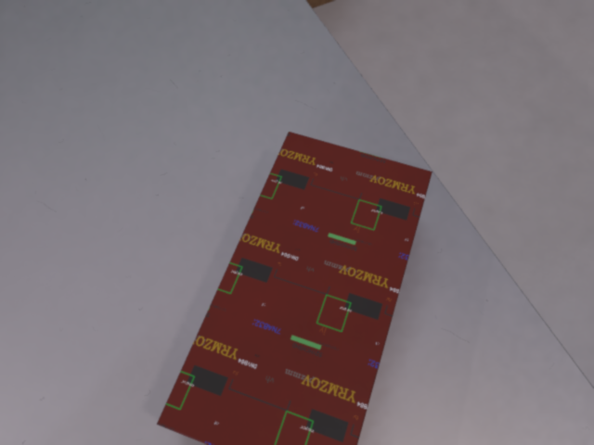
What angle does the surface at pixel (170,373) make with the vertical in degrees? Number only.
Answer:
90
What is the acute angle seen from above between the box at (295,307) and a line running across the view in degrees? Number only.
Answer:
70
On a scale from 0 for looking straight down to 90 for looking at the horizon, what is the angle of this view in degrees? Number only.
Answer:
27
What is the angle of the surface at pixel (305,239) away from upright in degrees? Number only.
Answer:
90
